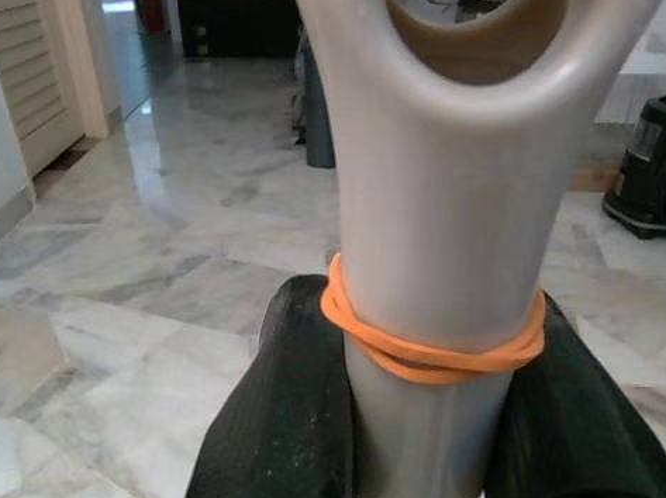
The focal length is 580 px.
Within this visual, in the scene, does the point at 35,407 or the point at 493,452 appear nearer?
the point at 493,452

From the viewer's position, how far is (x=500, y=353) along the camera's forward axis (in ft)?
0.196

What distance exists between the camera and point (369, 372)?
2.51 inches

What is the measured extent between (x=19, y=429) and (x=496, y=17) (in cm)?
129.3

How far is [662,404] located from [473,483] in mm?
1321

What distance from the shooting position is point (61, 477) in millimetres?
1037

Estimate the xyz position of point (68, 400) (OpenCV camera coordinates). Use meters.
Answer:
(-0.544, 0.312, 1.203)

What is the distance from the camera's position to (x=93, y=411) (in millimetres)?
1173

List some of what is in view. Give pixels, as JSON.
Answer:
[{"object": "orange rubber band", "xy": [442, 360]}]

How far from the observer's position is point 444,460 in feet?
0.228

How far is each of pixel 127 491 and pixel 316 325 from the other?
108.1 centimetres

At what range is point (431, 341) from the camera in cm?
5.9

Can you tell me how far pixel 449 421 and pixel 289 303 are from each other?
0.028m

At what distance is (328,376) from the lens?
67mm

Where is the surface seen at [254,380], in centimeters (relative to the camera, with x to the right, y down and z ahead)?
(-0.9, 1.6, 6.8)

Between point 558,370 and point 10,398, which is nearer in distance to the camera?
point 558,370

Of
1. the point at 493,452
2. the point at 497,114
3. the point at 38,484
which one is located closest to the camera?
the point at 497,114

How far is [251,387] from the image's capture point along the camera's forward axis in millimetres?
67
